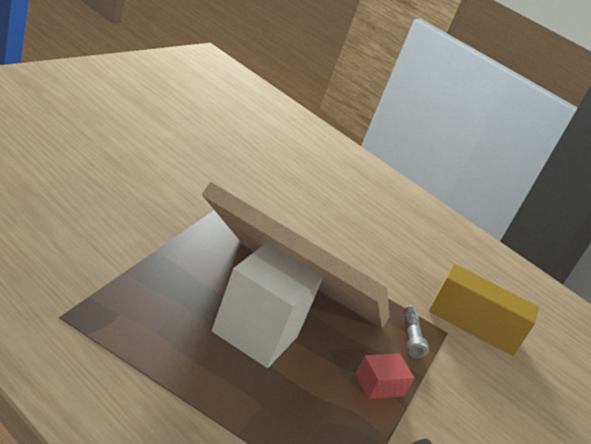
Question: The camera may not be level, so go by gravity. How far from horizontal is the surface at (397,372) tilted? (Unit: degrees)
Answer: 0 degrees

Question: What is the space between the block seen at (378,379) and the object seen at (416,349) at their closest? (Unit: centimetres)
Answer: 3 cm

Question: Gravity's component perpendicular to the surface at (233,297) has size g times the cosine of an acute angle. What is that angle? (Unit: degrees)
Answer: 90 degrees

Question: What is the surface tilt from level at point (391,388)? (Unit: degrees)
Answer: 90 degrees

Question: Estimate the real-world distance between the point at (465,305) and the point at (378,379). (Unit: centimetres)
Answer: 16 cm

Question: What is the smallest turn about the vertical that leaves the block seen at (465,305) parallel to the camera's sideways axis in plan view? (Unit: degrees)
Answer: 24 degrees

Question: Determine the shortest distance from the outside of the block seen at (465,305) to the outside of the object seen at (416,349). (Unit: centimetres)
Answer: 3 cm

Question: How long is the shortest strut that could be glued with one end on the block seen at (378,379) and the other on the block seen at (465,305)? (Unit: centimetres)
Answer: 11 cm

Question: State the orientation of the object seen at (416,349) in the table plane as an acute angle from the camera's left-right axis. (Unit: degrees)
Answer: 90 degrees

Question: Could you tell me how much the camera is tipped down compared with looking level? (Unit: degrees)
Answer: 32 degrees

